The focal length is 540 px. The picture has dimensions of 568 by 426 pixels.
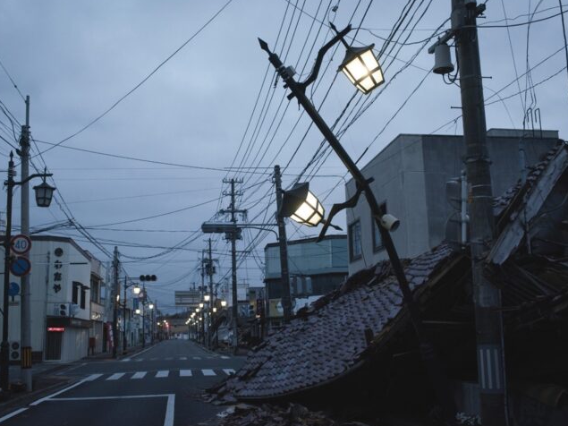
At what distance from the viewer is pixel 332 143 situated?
7554mm

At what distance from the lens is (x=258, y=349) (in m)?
16.1

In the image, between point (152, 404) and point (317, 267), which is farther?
point (317, 267)

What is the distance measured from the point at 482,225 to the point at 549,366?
3103 mm

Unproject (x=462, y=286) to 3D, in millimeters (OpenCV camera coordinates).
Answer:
(3320, 1371, 10218)

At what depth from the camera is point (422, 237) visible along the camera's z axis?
1988 cm

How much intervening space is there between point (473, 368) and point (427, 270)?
2.18 m

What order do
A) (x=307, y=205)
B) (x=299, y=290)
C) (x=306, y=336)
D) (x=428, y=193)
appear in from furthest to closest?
1. (x=299, y=290)
2. (x=428, y=193)
3. (x=306, y=336)
4. (x=307, y=205)

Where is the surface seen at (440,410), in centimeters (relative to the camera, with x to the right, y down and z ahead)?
(277, 349, 973)

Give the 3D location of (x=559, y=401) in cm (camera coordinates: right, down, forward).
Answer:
(391, 268, 787)

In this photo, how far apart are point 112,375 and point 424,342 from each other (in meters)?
20.9

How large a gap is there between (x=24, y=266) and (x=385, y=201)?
13273 millimetres

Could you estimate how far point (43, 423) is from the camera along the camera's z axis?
1155 cm

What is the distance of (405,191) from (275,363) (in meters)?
9.02

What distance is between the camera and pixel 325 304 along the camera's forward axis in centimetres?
1610

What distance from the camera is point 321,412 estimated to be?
1094 cm

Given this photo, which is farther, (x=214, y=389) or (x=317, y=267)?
(x=317, y=267)

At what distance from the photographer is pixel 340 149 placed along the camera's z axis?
756 centimetres

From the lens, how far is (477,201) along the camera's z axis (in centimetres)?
684

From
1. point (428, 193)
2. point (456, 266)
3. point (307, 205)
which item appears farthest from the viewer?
point (428, 193)

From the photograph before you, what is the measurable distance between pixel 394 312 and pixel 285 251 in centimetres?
1338

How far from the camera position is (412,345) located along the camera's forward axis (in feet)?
34.4
